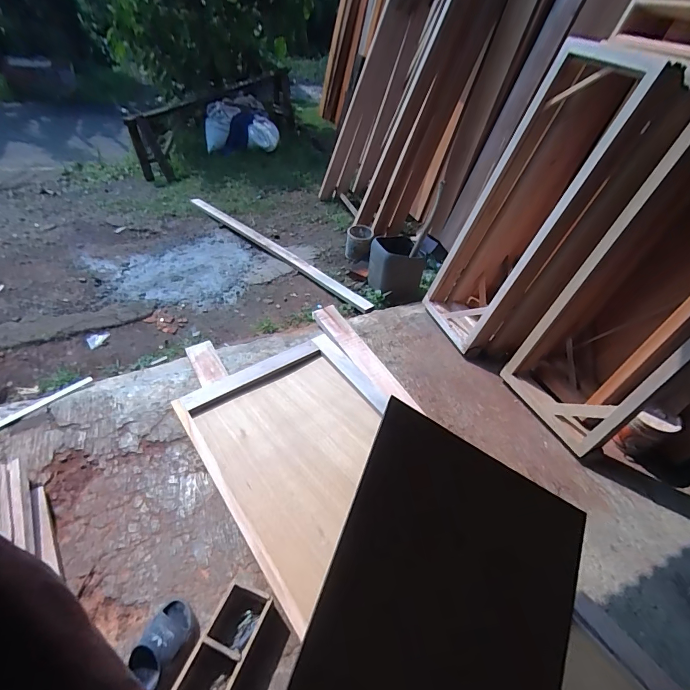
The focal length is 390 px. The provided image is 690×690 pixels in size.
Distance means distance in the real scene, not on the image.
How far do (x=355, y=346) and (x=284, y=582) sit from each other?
103.1 cm

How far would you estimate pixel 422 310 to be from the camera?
219.7 cm

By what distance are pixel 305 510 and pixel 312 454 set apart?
21.7 centimetres

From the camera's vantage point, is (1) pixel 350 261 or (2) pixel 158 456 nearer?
(2) pixel 158 456

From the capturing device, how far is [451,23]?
7.320 feet

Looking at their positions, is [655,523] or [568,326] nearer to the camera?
[655,523]

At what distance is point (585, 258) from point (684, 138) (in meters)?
0.46

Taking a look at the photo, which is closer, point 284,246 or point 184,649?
point 184,649

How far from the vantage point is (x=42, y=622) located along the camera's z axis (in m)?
0.31

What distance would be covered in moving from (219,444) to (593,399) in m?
1.53

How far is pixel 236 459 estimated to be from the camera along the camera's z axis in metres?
1.42

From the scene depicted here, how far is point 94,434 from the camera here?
1485mm

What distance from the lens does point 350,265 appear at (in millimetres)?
2658

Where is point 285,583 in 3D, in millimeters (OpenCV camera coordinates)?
(-172, 689, 1131)

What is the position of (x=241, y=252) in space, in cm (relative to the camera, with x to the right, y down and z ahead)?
(-72.4, -64.8, 273.6)

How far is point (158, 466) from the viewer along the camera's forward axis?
142.4cm

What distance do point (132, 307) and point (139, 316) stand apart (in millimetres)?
97

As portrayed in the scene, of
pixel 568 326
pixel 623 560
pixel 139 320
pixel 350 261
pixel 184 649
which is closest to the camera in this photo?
pixel 184 649

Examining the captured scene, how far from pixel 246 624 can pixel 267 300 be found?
5.370ft

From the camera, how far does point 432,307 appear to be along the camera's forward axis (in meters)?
2.17

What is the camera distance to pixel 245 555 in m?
1.23

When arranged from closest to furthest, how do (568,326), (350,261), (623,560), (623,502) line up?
1. (623,560)
2. (623,502)
3. (568,326)
4. (350,261)

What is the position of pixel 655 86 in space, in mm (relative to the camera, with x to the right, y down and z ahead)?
(1025, -853, 1292)
